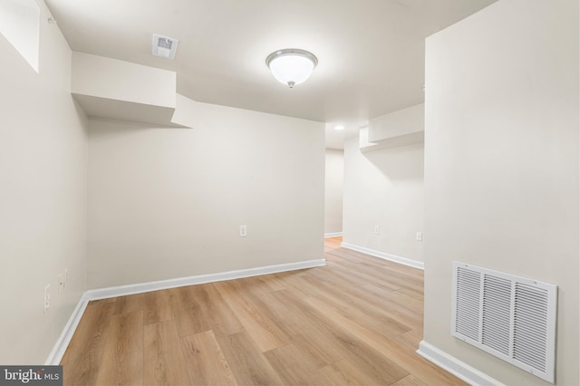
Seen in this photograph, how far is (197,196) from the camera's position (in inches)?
120

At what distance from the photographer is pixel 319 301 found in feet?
8.43

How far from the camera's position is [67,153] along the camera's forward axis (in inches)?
74.2

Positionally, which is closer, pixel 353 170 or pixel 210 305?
pixel 210 305

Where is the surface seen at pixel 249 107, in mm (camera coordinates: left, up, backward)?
(517, 1098, -3266)

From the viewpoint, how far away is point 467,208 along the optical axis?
151 centimetres

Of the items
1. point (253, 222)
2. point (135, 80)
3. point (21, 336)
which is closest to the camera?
point (21, 336)

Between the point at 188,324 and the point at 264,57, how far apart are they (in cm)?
227

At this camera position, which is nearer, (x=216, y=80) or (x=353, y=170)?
(x=216, y=80)

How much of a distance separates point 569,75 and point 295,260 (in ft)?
10.4

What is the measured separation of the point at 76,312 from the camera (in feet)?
7.08

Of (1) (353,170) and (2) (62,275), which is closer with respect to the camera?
(2) (62,275)

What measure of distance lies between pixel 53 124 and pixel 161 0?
1020mm

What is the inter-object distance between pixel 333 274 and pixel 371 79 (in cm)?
241

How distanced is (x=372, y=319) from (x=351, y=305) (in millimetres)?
292

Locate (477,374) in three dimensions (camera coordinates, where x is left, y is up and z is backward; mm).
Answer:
(-1049, -1019, -1429)

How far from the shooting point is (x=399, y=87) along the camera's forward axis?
2660mm

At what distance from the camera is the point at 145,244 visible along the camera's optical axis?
2.80m

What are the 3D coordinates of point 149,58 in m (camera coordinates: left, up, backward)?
(1.16, 1.12, -2.12)

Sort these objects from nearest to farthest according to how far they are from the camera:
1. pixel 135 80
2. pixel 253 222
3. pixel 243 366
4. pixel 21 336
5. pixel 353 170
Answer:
pixel 21 336 → pixel 243 366 → pixel 135 80 → pixel 253 222 → pixel 353 170

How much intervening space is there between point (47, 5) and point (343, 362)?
2.82m

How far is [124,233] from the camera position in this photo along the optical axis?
8.90 ft

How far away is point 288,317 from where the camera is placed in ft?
7.29
